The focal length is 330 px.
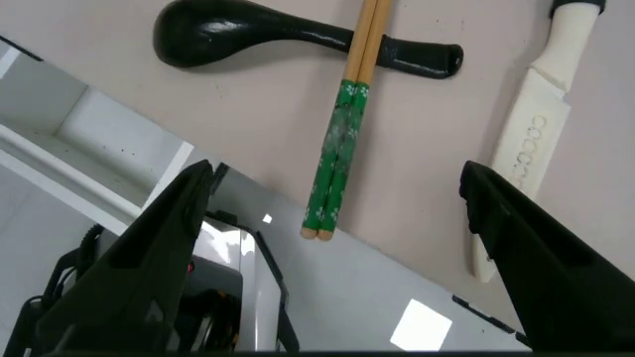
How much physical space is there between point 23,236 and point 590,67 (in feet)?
4.247

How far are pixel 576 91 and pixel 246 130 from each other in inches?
7.06

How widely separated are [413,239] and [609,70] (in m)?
0.144

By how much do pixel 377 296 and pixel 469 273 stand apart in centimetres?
80.9

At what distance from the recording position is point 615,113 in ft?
0.567

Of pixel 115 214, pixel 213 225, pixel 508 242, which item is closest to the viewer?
pixel 508 242

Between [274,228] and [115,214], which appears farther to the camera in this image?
[274,228]

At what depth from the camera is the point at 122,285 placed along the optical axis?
6.8 cm

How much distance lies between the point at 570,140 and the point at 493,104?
4.4 cm

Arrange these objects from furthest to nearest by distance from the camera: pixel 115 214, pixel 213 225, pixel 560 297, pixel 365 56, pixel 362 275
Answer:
pixel 362 275 → pixel 213 225 → pixel 115 214 → pixel 365 56 → pixel 560 297

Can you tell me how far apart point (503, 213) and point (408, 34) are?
123 millimetres

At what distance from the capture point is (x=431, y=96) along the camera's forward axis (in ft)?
0.569

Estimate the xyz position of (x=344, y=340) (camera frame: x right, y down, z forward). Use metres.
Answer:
(0.086, 0.464, 0.933)

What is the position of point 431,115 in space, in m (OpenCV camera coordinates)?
(0.062, -0.034, 0.172)

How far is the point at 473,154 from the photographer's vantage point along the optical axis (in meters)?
0.170

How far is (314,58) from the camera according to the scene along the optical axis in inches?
6.93

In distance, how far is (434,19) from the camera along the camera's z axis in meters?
0.179

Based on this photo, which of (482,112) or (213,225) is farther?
(213,225)

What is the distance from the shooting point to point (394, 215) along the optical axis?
167 mm

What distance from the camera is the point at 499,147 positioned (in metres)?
0.165

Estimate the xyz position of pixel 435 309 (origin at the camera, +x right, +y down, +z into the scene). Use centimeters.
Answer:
(33.7, 36.5, 90.6)

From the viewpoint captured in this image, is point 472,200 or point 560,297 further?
point 472,200

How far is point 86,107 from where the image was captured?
1.983ft
